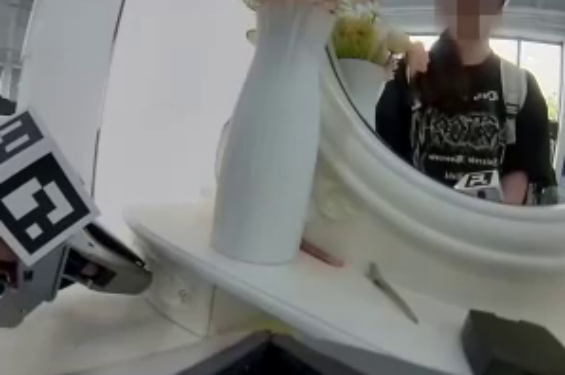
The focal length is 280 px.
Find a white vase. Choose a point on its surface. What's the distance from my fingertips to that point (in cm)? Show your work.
Where the fingertips would meet: at (267, 331), depth ≈ 10.7 cm
White vase: at (264, 184), depth ≈ 23.7 cm
Ahead = object depth - fingertip depth = 23.7 - 10.7 = 13.0 cm
Right of the fingertips ≈ -1.0 cm
Down from the fingertips ≈ -6.3 cm
Straight-line distance = sqrt(ahead^2 + right^2 + down^2) = sqrt(13.0^2 + (-1.0)^2 + (-6.3)^2) = 14.5 cm
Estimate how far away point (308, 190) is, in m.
0.262
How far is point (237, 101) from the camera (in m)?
0.252
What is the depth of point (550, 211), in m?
0.173
